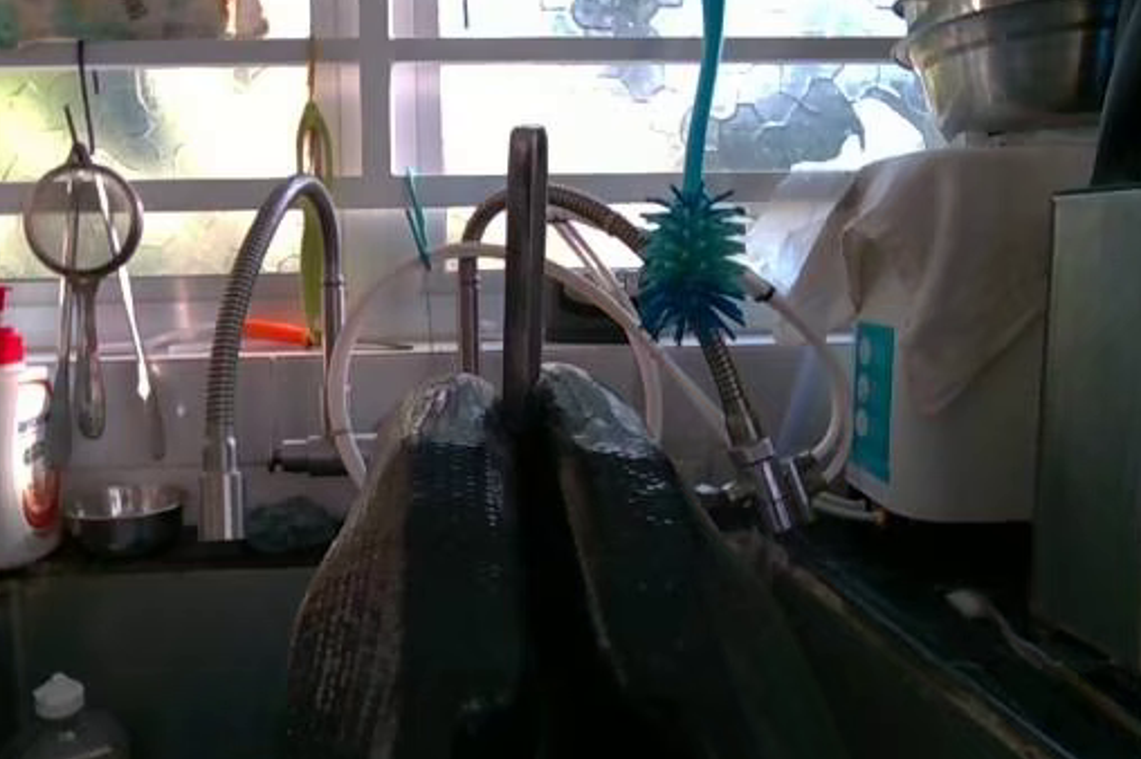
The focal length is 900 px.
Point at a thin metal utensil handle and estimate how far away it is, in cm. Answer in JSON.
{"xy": [524, 259], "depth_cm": 9.4}
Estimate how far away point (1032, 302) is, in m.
0.515
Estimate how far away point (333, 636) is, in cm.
6.1
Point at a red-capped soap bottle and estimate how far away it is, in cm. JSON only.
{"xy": [3, 439], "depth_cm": 57.5}
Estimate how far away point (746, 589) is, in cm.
6.3
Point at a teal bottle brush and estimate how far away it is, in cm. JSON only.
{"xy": [692, 234], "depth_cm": 48.3}
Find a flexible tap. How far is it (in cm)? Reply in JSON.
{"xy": [225, 349], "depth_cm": 44.9}
